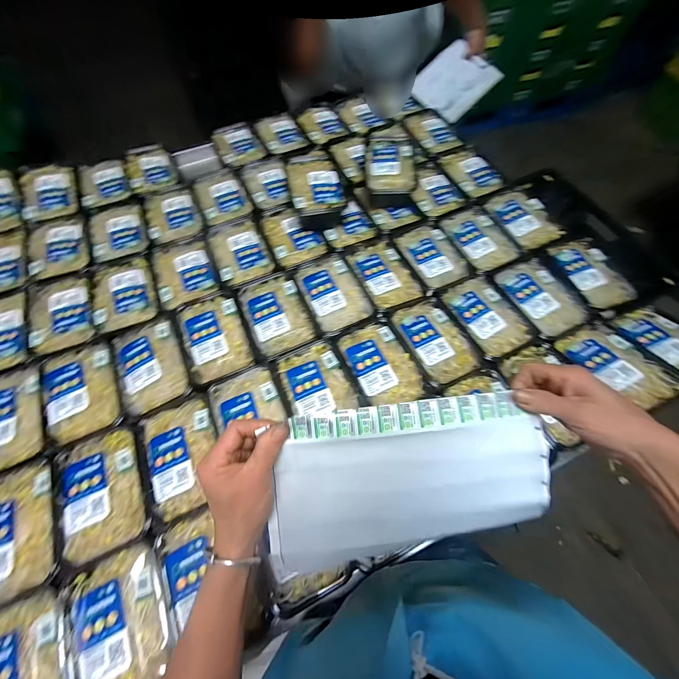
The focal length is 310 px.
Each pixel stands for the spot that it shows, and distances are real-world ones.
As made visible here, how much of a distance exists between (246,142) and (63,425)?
29.88 inches

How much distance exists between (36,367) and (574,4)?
8.224 feet

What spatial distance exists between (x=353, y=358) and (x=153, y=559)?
1.366ft

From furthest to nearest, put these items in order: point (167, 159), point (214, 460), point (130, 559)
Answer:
1. point (167, 159)
2. point (130, 559)
3. point (214, 460)

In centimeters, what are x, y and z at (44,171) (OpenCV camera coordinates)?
(-69.7, -39.7, 73.0)

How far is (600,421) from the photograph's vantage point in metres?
0.270

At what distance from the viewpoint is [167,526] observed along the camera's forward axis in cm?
45.2

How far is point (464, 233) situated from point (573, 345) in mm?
316

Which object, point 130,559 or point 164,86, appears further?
point 164,86

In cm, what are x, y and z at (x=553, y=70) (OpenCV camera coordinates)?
(117.1, -147.4, 169.5)

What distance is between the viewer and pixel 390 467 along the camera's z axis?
313 mm

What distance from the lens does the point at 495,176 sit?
2.490 feet

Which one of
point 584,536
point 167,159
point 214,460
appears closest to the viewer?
point 214,460

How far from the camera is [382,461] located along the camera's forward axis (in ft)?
1.017

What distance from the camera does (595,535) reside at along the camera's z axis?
115.7 cm

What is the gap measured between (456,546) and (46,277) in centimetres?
99.2

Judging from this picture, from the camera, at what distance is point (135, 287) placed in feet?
2.057

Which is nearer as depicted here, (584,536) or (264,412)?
(264,412)

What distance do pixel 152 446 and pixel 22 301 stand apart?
0.421 metres

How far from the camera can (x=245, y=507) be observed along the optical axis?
0.265 metres

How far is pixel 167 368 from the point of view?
0.553m

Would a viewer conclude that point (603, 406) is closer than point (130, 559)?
Yes

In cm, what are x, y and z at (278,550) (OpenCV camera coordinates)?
(-6.0, 20.9, 30.6)
